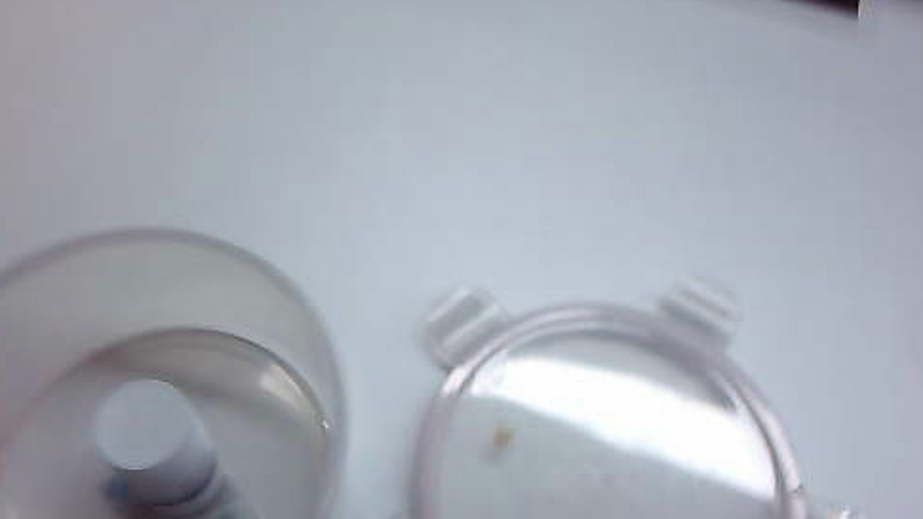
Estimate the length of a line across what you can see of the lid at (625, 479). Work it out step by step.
Actual size ≈ 15.8 cm
Endpoints: (415, 484), (796, 475)
Size in pixels = √((796 − 415)² + (484 − 475)²) = 381 px
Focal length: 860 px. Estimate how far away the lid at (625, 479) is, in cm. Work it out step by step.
Depth = focal length × actual size ÷ size in pixels = 860 × 15.8 ÷ 381 = 35.7 cm
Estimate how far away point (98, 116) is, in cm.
45.2
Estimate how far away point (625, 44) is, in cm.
48.4
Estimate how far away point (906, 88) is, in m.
0.470
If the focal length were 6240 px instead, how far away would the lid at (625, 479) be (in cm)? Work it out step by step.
Depth = focal length × actual size ÷ size in pixels = 6240 × 15.8 ÷ 381 = 258.8 cm
